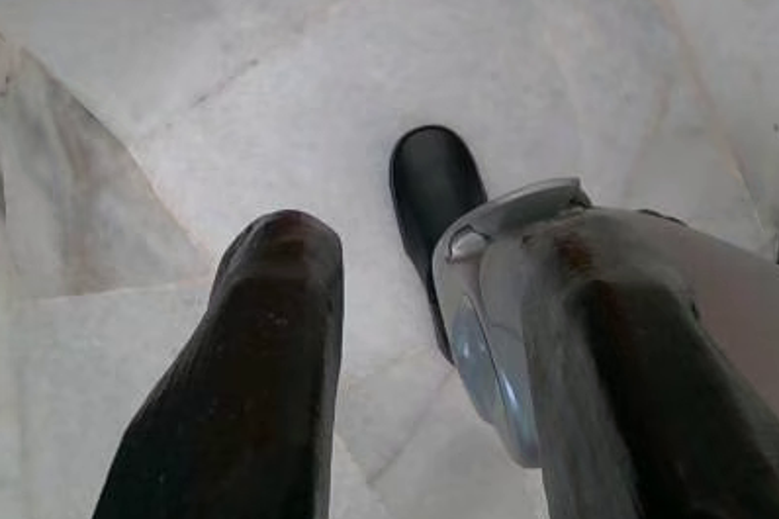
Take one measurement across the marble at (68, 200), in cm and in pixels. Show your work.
Real size ~ 12.6 cm
Endpoints: (10, 244), (129, 155)
Apparent size = sqrt((129 - 10)**2 + (244 - 155)**2) = 149 px
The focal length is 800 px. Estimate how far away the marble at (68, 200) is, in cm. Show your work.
Depth = focal length * real size / apparent size = 800 * 12.6 / 149 = 67.7 cm
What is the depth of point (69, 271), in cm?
65.5
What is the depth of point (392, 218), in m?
0.639
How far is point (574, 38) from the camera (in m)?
0.623
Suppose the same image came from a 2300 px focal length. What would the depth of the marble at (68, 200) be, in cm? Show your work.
Depth = focal length * real size / apparent size = 2300 * 12.6 / 149 = 194.5 cm
